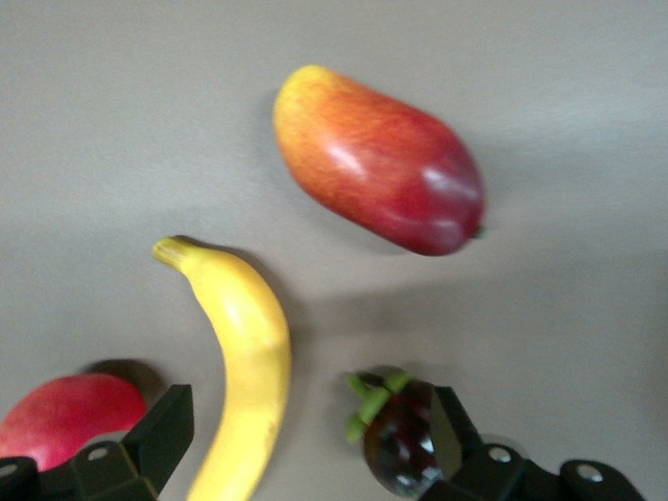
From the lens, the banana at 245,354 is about 9 inches away.
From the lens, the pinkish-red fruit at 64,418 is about 8 inches away.
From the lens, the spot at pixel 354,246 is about 10 inches away.
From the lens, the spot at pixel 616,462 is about 10 inches away.
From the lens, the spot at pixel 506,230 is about 9 inches away.
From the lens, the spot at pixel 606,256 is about 9 inches away.
